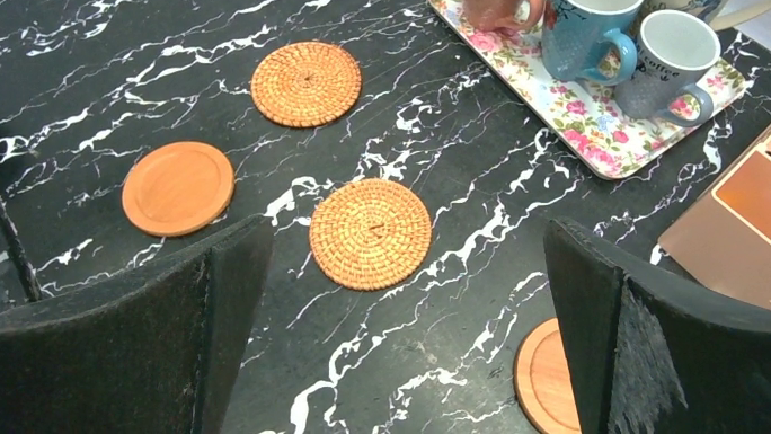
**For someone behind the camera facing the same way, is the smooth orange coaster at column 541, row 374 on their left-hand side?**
No.

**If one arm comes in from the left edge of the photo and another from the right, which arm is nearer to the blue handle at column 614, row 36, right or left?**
Right.

